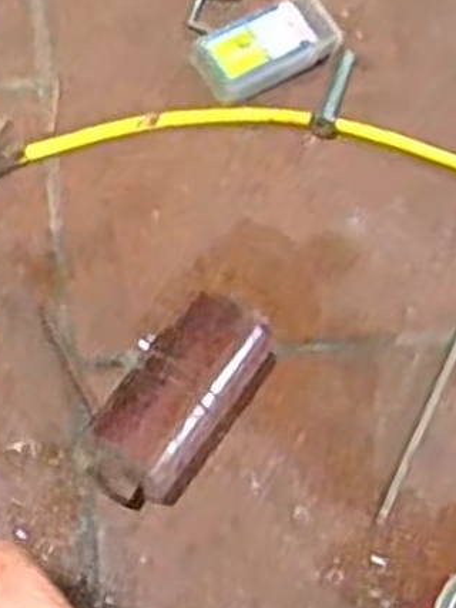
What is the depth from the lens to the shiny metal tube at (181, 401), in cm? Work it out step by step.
Opposite edges: (247, 306), (109, 496)
True span across the line of sight ≈ 13.5 cm
Span in pixels = √((247 − 109)² + (496 − 306)²) = 235 px
Focal length ≈ 1120 px
Depth = focal length × true span ÷ span in pixels = 1120 × 13.5 ÷ 235 = 64.3 cm
